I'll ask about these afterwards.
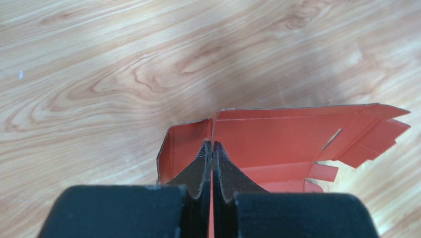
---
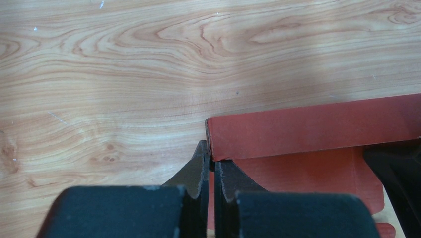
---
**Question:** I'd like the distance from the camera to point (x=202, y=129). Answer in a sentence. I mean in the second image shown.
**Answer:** The estimated depth of point (x=202, y=129) from the camera is 19.0 centimeters.

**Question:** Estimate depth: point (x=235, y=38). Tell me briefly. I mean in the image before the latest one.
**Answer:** Point (x=235, y=38) appears at a camera distance of 22.1 centimeters.

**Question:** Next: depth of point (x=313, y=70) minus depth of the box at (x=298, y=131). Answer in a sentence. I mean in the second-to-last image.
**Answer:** Point (x=313, y=70) sits deeper in the scene than the box at (x=298, y=131), by 7.1 centimeters.

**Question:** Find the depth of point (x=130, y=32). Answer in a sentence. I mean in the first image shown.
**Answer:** As far as I can tell, point (x=130, y=32) is 19.9 centimeters from the camera.

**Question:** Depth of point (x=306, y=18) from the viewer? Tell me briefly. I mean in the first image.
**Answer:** Point (x=306, y=18) sits 23.6 centimeters from the camera.

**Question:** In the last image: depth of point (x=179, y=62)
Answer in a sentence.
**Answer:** The distance between the camera and point (x=179, y=62) comes out to 19.1 centimeters.

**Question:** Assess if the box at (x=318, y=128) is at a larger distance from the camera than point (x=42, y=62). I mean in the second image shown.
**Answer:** no

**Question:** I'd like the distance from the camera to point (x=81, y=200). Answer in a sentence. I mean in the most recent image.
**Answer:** From where the picture was taken, point (x=81, y=200) is about 3.2 centimeters away.

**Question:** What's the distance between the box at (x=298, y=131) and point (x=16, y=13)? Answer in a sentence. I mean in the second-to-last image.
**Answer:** Between the box at (x=298, y=131) and point (x=16, y=13), the distance is 25.3 centimeters.

